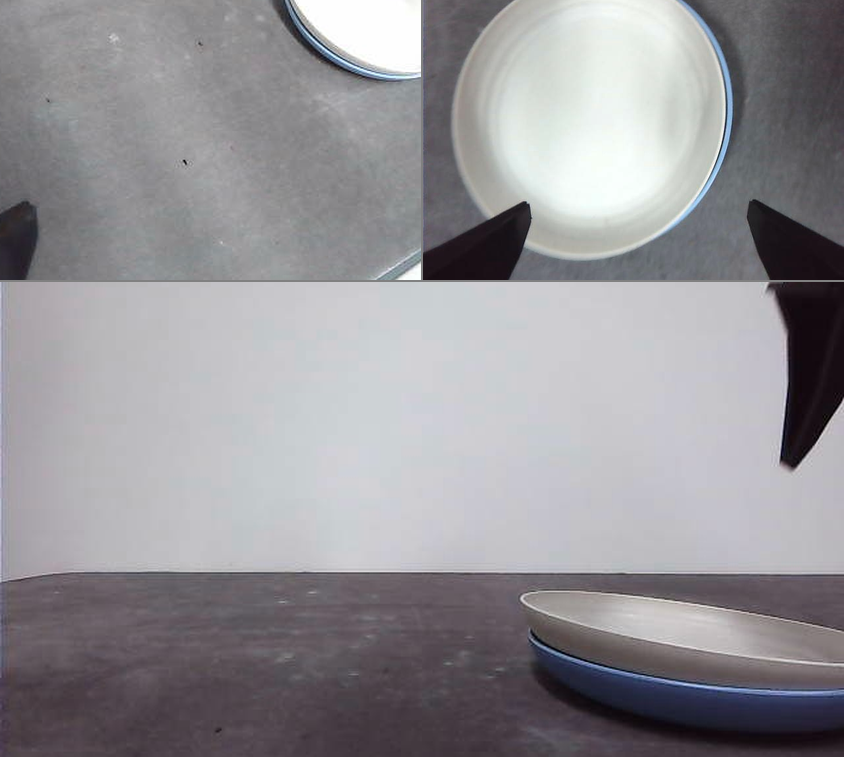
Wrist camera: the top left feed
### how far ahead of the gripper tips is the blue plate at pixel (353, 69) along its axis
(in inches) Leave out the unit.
15.3

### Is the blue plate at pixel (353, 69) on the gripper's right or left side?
right

